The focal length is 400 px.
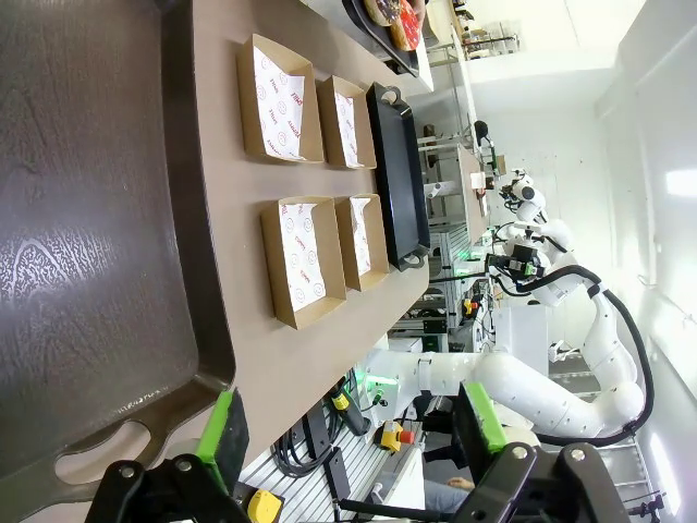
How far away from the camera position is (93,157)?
0.24m

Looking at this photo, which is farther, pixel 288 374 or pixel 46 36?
pixel 288 374

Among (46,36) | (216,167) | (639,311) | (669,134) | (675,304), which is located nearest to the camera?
(46,36)

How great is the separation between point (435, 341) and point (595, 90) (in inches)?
127.76

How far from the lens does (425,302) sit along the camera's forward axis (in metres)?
2.85

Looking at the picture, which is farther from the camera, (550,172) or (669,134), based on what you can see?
(550,172)

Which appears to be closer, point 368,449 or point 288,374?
point 288,374

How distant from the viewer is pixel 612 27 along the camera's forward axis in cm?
283.3

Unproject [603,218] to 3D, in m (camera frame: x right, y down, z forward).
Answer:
(2.971, -0.567, 3.882)

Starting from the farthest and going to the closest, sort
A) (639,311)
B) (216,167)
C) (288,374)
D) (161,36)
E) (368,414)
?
(639,311)
(368,414)
(288,374)
(216,167)
(161,36)

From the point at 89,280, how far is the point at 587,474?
29.1 centimetres

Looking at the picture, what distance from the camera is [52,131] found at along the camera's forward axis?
8.14 inches

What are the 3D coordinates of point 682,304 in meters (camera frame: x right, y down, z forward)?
(2.941, 0.326, 2.556)

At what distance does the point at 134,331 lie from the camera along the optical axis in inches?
10.53

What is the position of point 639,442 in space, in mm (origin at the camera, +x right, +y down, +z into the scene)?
(3334, 2002, 3286)

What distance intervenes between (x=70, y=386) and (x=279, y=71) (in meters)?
0.43

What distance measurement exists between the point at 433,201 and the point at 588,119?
7.830 ft

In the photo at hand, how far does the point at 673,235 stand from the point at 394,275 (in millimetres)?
3349

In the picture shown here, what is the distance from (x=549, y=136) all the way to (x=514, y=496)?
466.7 cm

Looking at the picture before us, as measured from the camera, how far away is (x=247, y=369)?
0.39 meters

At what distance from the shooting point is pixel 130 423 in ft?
0.82

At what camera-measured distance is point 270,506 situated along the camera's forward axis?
1.835ft

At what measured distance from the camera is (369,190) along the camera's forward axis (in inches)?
28.30
